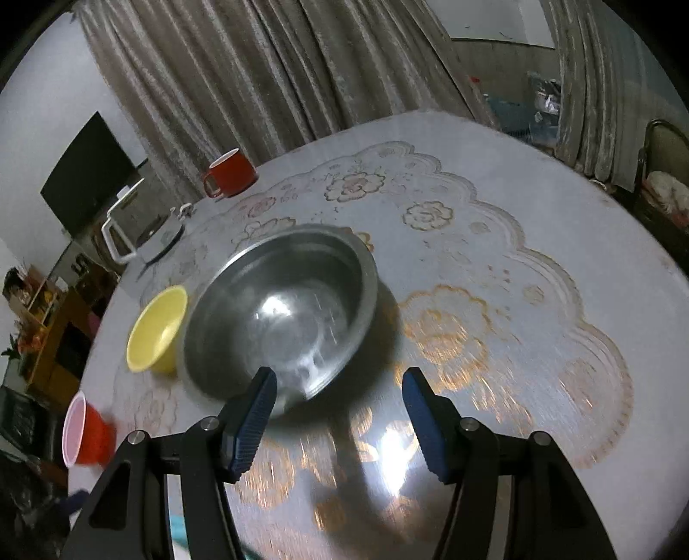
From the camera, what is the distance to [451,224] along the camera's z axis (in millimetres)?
251

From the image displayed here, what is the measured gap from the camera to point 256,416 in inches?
3.37

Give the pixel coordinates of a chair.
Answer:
(667,149)

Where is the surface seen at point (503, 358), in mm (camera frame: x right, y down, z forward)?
(114, 40, 155)

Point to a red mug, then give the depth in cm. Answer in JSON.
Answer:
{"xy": [231, 172], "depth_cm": 49.0}

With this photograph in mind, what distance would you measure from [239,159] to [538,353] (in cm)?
60.0

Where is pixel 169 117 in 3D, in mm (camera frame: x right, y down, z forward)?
(-1066, -1152, 1115)

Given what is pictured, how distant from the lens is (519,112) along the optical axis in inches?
48.95

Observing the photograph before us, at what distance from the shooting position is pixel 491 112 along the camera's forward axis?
3.624 feet

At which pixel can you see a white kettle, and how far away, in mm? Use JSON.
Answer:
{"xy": [142, 235], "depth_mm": 459}

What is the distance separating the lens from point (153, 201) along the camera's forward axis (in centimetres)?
45.1

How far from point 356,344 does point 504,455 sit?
0.095m

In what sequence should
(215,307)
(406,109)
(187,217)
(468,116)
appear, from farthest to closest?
(406,109), (468,116), (187,217), (215,307)

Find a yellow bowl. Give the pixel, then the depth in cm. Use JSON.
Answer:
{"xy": [157, 330], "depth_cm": 29.4}

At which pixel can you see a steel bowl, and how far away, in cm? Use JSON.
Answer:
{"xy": [280, 310], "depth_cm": 24.9}

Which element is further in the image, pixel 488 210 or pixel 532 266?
pixel 488 210

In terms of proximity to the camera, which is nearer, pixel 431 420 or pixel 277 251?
pixel 431 420

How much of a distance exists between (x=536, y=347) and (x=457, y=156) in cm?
32.4

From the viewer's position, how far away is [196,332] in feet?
0.687

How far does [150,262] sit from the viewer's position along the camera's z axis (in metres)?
0.499

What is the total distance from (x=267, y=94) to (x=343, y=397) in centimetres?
168.6

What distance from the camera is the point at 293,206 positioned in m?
0.387
